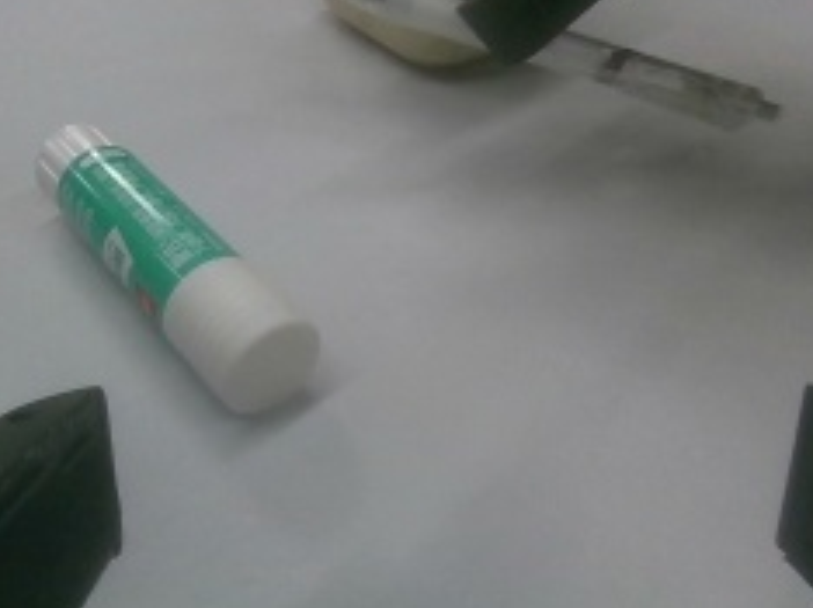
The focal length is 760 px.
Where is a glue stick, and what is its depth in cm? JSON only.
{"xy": [234, 328], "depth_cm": 15.9}
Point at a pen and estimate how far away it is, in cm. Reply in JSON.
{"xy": [665, 85], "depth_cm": 23.8}
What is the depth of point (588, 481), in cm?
16.9
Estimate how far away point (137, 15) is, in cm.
30.4
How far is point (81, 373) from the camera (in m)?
0.178
